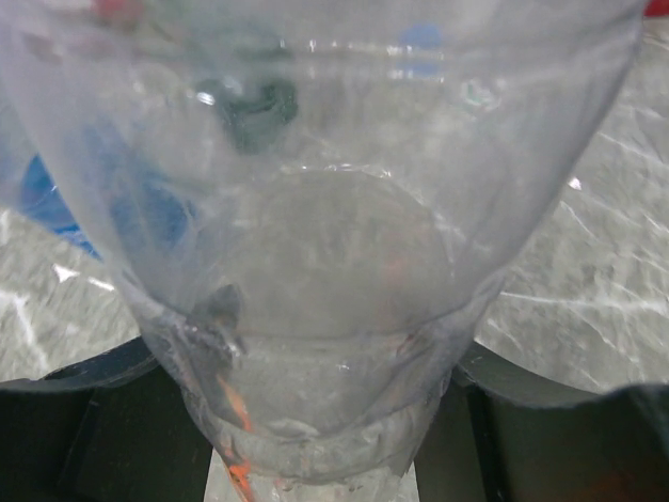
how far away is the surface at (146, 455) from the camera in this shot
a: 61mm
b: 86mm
b: 86mm

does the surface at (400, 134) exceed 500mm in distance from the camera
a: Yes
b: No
b: No

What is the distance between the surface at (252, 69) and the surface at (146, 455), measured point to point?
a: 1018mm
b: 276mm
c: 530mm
b: 276mm

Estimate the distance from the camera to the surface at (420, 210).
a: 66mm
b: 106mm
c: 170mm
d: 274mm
d: 274mm

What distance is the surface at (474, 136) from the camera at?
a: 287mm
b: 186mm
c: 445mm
a: 287mm

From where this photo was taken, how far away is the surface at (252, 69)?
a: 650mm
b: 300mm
b: 300mm

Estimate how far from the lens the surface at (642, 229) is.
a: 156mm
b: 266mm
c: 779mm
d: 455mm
b: 266mm

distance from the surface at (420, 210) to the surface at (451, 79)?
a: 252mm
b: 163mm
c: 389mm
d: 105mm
d: 105mm

